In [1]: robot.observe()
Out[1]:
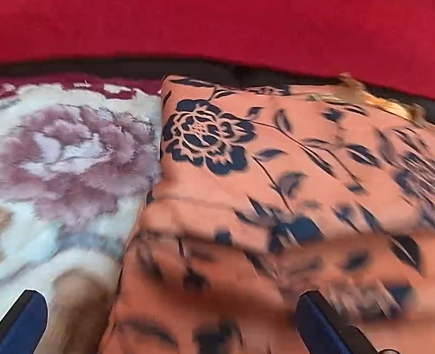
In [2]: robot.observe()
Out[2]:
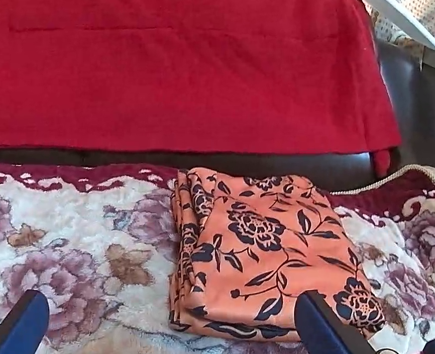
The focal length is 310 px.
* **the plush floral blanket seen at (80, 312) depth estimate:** 0.253 m
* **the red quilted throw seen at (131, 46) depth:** 0.495 m
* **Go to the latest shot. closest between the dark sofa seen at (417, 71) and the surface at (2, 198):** The surface at (2, 198)
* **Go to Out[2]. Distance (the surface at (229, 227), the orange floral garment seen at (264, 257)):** 0.048 m
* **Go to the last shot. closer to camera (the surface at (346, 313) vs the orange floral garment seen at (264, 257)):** The surface at (346, 313)
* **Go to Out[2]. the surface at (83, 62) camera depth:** 0.476 m
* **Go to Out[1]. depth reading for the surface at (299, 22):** 0.344 m
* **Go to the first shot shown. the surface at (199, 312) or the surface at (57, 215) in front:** The surface at (199, 312)
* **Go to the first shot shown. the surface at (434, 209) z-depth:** 0.158 m
